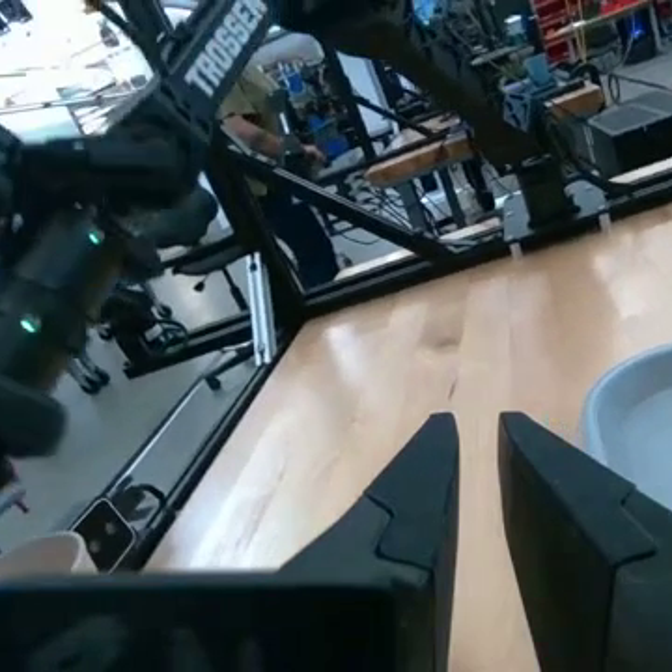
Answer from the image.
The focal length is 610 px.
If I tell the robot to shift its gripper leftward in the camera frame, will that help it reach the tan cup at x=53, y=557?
yes

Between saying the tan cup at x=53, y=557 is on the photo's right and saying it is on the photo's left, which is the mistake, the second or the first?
the first

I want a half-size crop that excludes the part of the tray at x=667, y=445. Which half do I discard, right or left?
right

